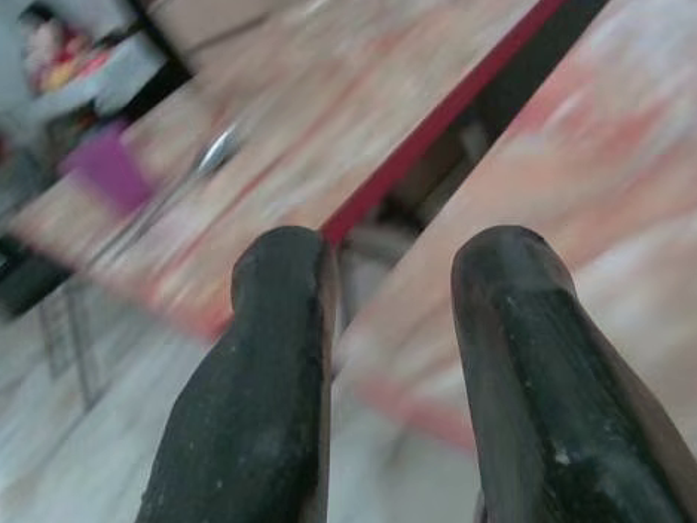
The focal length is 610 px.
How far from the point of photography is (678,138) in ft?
0.853

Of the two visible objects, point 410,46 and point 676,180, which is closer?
point 676,180

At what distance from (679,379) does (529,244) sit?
116mm

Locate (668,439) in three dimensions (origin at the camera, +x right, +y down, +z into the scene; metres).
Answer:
(0.032, 0.018, 0.062)

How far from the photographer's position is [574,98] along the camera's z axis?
0.336 m

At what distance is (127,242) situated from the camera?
0.596 metres

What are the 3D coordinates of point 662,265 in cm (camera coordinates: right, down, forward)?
(11.2, 0.1, 21.3)

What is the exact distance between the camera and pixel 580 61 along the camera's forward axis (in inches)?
14.41

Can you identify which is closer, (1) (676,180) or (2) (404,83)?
(1) (676,180)

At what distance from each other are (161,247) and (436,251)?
0.313 metres

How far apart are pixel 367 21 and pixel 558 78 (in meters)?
0.538

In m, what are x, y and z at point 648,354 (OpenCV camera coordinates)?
(0.094, 0.029, 0.190)

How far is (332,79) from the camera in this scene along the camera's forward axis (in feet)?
2.228

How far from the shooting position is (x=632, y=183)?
0.832 ft

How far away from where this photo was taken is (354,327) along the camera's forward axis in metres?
0.280

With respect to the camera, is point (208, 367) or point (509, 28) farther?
point (509, 28)

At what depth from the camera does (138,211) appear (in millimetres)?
670

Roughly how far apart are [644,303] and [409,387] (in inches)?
3.50

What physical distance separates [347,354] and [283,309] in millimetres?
196

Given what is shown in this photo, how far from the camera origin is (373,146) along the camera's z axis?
0.458m

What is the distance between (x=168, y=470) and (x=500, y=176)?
27.9 cm

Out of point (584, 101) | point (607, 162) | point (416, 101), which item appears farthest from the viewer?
point (416, 101)

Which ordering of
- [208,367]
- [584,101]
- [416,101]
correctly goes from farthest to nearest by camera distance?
[416,101], [584,101], [208,367]
